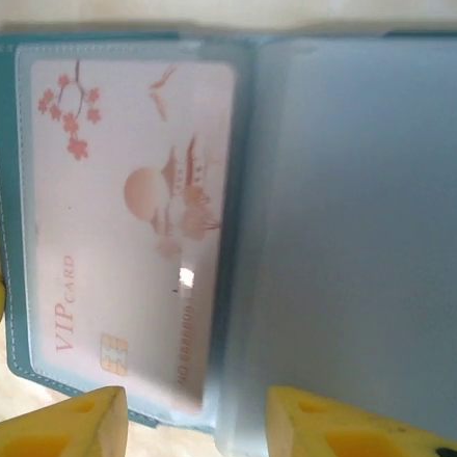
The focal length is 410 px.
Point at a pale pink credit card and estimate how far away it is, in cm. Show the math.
Position in the image: (133, 206)
Edge pixels: (127, 388), (133, 61)
Apparent size = sqrt((133 - 127)^2 + (388 - 61)^2) = 327 px
Real size ≈ 8.6 cm
Distance from the camera = focal length * real size / apparent size = 410 * 8.6 / 327 = 10.8 cm
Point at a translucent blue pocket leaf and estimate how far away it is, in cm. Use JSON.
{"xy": [380, 237], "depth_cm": 8.3}
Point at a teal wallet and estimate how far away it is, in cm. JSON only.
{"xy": [9, 206], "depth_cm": 12.0}
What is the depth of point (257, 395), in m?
0.102
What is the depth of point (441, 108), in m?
0.075
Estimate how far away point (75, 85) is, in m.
0.102
